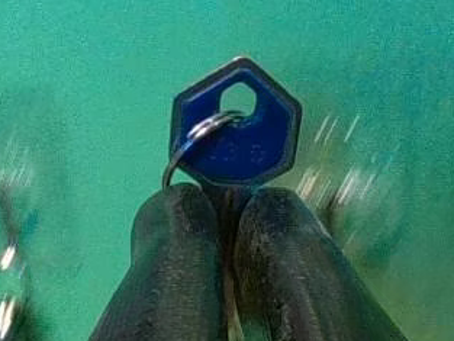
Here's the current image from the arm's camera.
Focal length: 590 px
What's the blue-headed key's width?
22 mm
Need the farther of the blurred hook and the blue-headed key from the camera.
the blurred hook
